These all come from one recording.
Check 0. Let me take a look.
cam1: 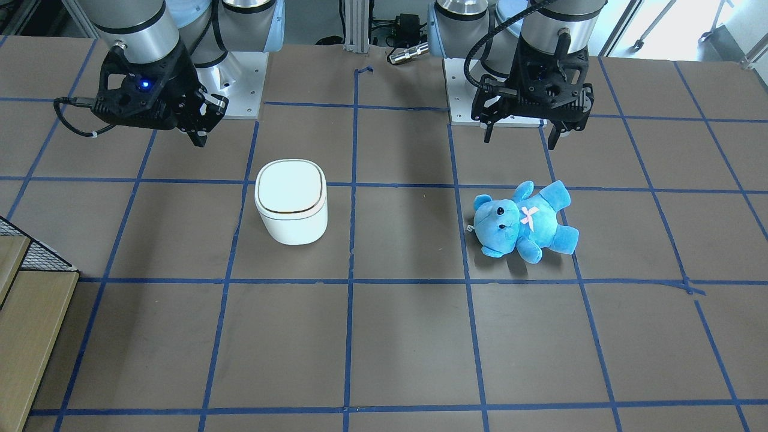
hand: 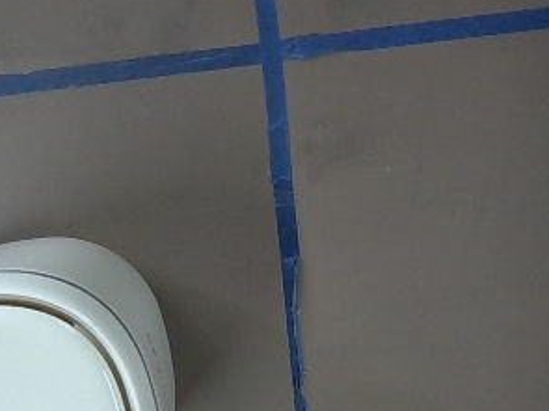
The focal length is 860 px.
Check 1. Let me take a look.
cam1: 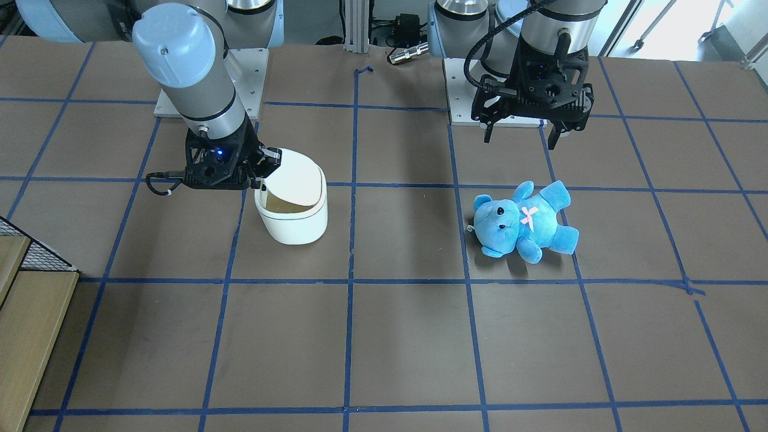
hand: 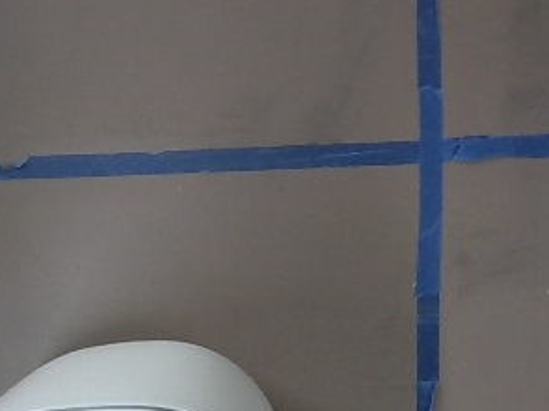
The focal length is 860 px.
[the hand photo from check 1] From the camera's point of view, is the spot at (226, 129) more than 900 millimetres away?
no
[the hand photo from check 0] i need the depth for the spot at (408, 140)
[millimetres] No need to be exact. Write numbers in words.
four hundred thirty-two millimetres
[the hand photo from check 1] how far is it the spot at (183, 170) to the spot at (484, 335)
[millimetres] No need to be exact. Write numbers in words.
one hundred fifty-two millimetres
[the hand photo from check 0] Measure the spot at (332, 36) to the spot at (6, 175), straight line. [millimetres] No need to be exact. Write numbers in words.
one hundred seventy-four millimetres
